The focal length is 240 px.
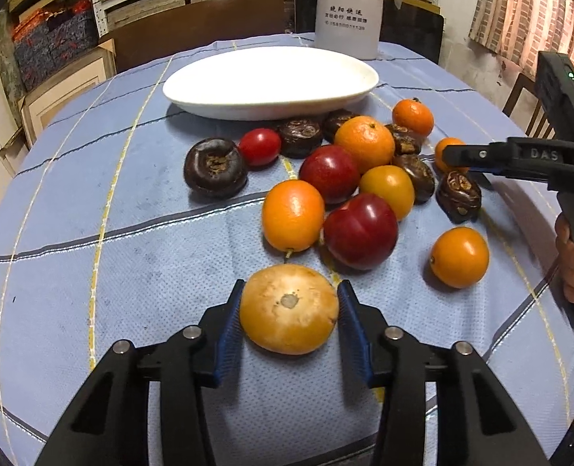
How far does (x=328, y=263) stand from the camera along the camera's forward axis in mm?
139

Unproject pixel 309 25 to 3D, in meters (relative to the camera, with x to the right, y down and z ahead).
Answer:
(0.105, -1.005, 0.859)

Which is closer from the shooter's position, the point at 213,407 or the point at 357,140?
the point at 213,407

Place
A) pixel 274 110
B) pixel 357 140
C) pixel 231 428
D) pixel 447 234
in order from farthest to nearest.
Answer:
pixel 274 110
pixel 357 140
pixel 447 234
pixel 231 428

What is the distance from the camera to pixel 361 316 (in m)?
0.09

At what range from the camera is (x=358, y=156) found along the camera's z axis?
0.16 metres

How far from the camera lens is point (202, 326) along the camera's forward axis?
0.271 ft

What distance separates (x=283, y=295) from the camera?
9.5 centimetres

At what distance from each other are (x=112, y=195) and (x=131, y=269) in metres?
0.09

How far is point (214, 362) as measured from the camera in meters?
0.07

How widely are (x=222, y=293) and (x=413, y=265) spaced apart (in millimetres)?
116

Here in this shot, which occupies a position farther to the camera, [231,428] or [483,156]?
[483,156]

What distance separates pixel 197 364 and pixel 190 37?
124.1cm

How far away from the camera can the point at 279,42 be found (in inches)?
17.43

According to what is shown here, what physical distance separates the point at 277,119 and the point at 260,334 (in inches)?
6.77

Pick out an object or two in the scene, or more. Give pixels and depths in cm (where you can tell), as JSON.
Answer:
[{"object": "tall white bottle", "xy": [349, 10]}, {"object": "tan-orange round fruit", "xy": [288, 309], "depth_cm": 9.2}, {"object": "wooden chair", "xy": [515, 94]}, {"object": "empty white oval plate", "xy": [270, 80], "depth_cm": 27.8}]

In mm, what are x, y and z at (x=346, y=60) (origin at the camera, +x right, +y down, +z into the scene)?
(85, -248, 279)

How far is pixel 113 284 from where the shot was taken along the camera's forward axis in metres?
0.13
